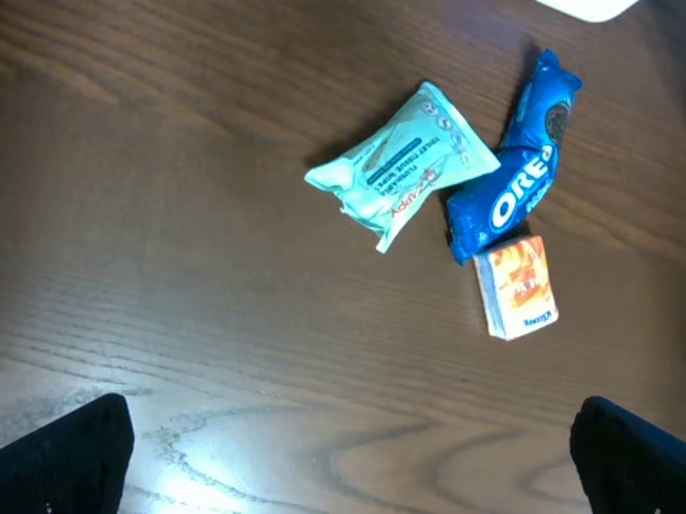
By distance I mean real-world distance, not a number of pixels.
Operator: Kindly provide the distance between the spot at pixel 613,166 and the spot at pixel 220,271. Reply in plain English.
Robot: It comes to 361 mm.
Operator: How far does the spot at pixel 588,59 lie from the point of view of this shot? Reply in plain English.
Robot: Close to 409 mm.
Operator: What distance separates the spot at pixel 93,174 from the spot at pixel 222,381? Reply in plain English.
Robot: Just about 163 mm.
